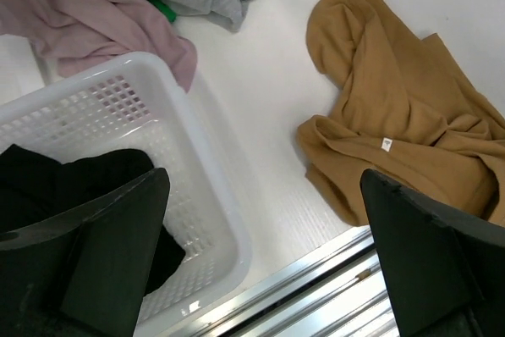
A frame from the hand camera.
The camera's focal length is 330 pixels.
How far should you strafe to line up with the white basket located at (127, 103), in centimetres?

17.4 cm to the left.

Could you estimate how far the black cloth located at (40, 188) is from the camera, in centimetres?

33.1 cm.

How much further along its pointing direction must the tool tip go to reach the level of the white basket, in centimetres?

20.4 cm.

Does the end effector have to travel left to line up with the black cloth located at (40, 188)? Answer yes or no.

Yes.

